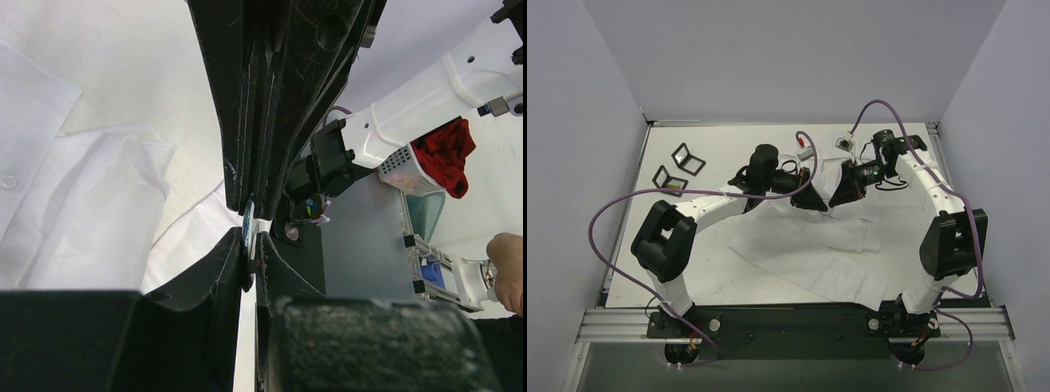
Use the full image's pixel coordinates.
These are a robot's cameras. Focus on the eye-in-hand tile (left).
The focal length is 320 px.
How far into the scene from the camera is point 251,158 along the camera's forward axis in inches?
4.99

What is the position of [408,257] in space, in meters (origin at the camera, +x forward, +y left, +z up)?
(0.813, -0.379, -0.148)

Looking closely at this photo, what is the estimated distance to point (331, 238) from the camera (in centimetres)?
58.3

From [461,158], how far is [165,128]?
738 millimetres

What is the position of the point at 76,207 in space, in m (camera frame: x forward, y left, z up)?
(0.264, 0.152, -0.007)

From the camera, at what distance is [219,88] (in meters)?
0.109

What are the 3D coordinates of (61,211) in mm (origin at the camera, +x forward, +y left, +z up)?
(262, 163, -10)

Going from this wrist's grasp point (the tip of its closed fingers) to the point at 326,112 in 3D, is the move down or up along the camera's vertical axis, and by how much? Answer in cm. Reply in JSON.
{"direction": "up", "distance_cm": 5.8}

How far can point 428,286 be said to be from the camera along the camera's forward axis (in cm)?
77.7

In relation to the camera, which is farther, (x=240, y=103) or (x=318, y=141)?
(x=318, y=141)

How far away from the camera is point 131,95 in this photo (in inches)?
14.68

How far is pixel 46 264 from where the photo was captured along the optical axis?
24.2cm

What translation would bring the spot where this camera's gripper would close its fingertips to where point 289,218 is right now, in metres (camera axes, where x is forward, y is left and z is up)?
(0.349, -0.051, -0.013)

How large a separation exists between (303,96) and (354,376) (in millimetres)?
90

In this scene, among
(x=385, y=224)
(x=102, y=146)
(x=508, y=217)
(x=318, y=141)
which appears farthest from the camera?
(x=508, y=217)

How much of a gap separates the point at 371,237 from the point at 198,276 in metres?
0.669

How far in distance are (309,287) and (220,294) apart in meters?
0.023

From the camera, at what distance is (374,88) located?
727 mm

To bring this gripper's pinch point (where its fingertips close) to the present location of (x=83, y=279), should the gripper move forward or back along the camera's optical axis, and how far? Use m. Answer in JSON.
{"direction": "forward", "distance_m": 0.104}

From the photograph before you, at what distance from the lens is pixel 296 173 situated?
484 millimetres

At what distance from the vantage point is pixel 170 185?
0.370 metres

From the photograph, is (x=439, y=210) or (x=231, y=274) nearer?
(x=231, y=274)

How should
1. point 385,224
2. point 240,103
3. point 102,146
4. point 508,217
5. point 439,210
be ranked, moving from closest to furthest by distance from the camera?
point 240,103 → point 102,146 → point 385,224 → point 439,210 → point 508,217

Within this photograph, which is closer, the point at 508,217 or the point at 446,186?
the point at 446,186

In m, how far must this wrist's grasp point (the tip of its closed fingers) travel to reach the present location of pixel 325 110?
0.069

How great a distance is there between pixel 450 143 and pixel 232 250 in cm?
86.8

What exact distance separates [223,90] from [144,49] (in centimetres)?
36.9
